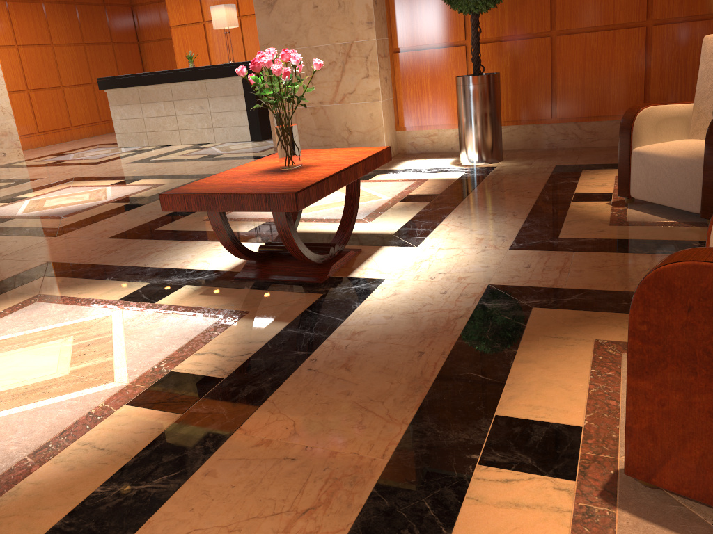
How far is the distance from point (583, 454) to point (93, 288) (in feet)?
8.69

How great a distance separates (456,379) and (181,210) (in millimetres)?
1505

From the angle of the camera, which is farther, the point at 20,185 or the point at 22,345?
the point at 20,185

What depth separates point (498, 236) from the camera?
348cm

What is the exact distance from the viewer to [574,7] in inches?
219

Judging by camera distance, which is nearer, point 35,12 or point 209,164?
point 209,164

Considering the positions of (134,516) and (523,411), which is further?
(523,411)

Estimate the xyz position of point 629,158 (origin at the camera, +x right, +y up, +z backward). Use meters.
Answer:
(1.64, 0.51, -3.72)

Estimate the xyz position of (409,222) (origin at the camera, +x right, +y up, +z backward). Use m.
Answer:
(0.34, 0.13, -3.96)

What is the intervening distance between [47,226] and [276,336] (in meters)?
3.32

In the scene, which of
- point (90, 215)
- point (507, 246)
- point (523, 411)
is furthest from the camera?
point (90, 215)

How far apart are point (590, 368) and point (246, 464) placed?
1.13 meters

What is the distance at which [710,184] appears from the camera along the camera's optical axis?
3.20 metres

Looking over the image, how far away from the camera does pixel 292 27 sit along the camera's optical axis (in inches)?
250

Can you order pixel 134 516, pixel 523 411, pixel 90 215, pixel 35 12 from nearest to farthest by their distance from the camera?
pixel 134 516 < pixel 523 411 < pixel 90 215 < pixel 35 12

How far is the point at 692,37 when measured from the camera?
5.28m

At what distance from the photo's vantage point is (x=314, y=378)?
6.99 ft

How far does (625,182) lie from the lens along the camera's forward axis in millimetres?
3791

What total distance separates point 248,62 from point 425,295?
6.87 metres

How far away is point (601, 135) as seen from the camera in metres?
5.83

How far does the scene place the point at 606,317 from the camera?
7.73ft

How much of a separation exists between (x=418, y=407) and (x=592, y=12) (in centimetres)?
483

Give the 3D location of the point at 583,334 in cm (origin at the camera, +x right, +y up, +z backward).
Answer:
(82, -33, -224)
